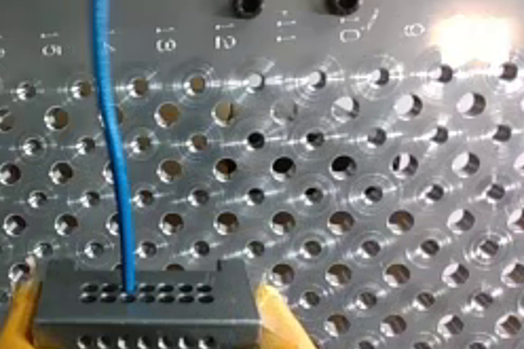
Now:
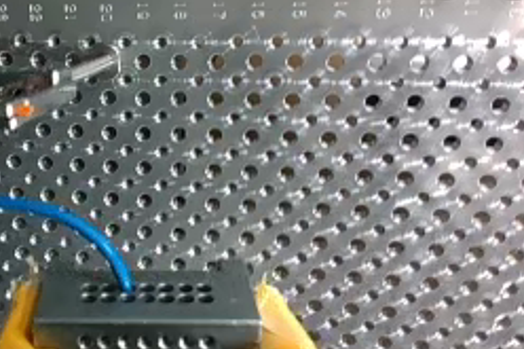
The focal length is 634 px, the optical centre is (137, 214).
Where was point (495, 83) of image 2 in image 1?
[333, 136]
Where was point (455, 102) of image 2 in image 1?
[284, 164]
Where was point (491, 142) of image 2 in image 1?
[340, 217]
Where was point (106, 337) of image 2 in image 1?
moved
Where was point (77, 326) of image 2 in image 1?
moved
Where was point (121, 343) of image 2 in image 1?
moved
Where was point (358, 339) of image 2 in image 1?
out of view
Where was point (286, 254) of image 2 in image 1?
out of view
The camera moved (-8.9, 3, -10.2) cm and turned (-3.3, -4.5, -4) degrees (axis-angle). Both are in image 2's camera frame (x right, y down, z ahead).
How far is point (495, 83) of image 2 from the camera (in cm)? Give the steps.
In image 1: (333, 136)
Lens distortion: small
Without the rotation = (333, 136) rotated by (3.3, 4.5, 4) degrees = (397, 112)
Shift in x = 397 - 495 = -98 px
Pixels from centre = 397 - 137 = 260 px
Depth = (focal length · move right - pixels from centre · move ahead) / shift = (634 · (-8.9) - 260 · (-10.2)) / (-98) = (-5642.6 - (-2652)) / (-98) = -2990.6 / (-98) = 30.5 cm
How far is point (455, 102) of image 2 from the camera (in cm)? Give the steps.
In image 1: (284, 164)
Lens distortion: small
Without the rotation = (284, 164) rotated by (3.3, 4.5, 4) degrees = (343, 138)
Shift in x = 343 - 455 = -112 px
Pixels from centre = 343 - 137 = 206 px
Depth = (focal length · move right - pixels from centre · move ahead) / shift = (634 · (-8.9) - 206 · (-10.2)) / (-112) = (-5642.6 - (-2101.2)) / (-112) = -3541.4 / (-112) = 31.6 cm
